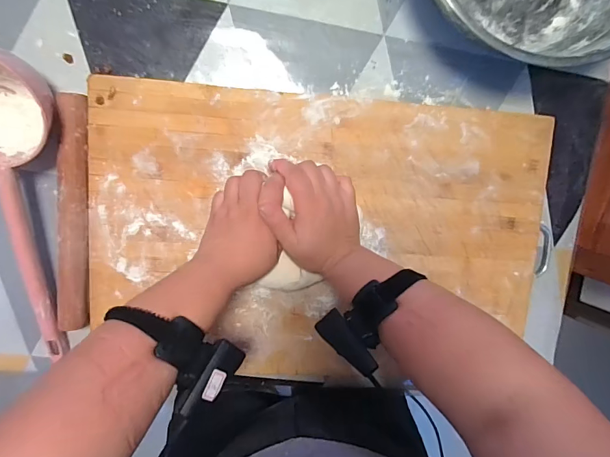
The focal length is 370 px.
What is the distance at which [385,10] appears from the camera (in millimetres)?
447

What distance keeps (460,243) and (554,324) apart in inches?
8.07

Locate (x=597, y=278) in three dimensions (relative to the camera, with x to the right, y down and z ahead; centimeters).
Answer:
(74.6, 12.6, 95.1)

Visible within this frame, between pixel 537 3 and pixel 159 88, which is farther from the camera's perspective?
pixel 537 3

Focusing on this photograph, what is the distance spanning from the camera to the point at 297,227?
1.252 ft

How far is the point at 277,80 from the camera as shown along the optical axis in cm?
44.1

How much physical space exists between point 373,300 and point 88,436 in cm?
23.5

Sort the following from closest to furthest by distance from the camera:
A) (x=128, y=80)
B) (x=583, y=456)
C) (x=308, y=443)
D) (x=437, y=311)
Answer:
(x=583, y=456) → (x=437, y=311) → (x=308, y=443) → (x=128, y=80)

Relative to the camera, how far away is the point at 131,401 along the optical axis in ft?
0.825

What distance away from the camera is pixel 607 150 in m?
0.856

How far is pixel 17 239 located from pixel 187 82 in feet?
0.829

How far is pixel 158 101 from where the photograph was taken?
1.374 ft

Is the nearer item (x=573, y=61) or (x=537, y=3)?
(x=573, y=61)

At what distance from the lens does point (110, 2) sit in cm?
42.0

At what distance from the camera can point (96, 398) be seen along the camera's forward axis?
23.6 cm

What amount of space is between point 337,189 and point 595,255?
88.4 centimetres

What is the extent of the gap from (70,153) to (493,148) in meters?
0.496

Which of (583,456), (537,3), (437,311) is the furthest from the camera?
(537,3)

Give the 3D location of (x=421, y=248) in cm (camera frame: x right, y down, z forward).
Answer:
(14.8, 2.5, 47.3)

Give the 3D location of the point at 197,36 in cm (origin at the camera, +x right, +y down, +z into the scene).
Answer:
(-12.4, -22.4, 43.1)

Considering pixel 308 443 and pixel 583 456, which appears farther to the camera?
pixel 308 443

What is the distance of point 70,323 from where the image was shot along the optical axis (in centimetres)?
42.8

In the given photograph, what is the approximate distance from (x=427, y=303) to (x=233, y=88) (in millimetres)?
309
